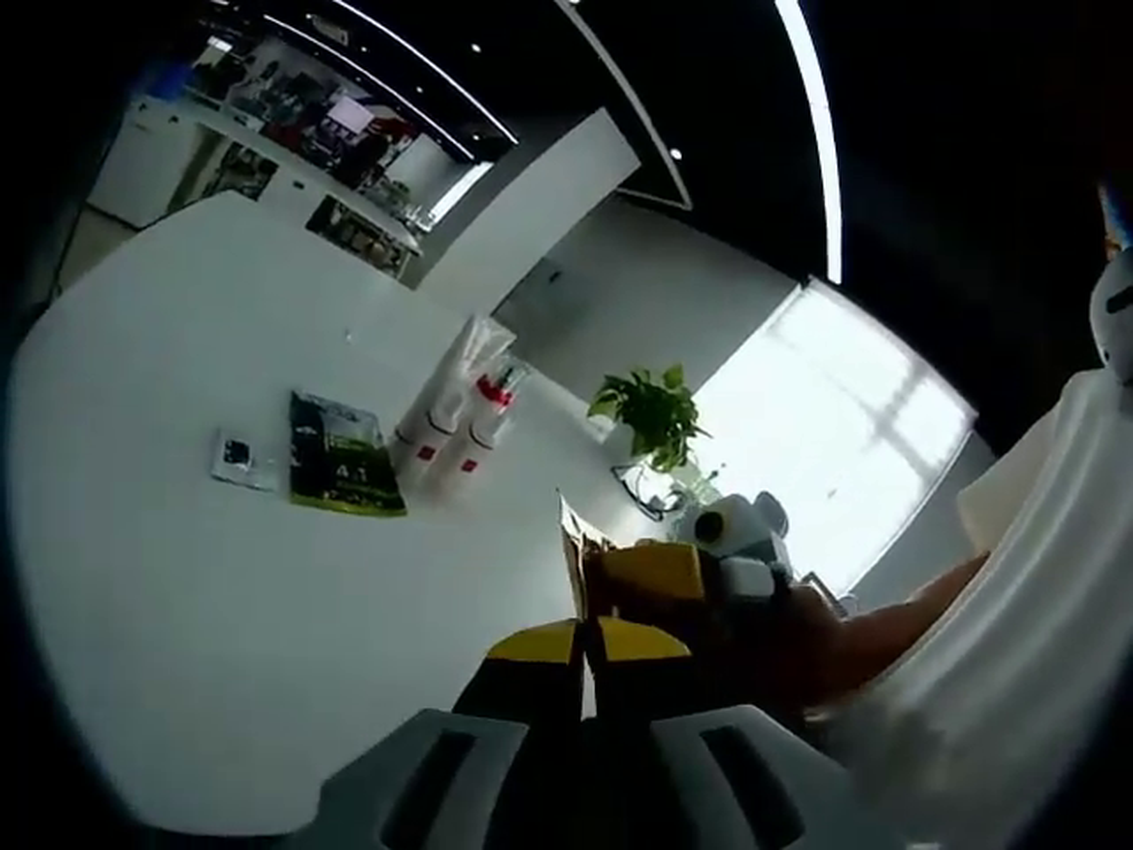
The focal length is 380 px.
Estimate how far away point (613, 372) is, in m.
2.847
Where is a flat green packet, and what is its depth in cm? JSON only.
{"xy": [344, 477], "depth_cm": 28.4}
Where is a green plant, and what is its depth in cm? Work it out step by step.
Location: (652, 406)
Opposite edges: (619, 375), (689, 443)
Span in pixels = sqrt((689 - 619)^2 + (443 - 375)^2) = 98 px
Physical span ≈ 31.2 cm
Depth = focal length * physical span / span in pixels = 380 * 31.2 / 98 = 121.0 cm
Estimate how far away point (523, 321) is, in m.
3.330
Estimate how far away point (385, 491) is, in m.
0.314
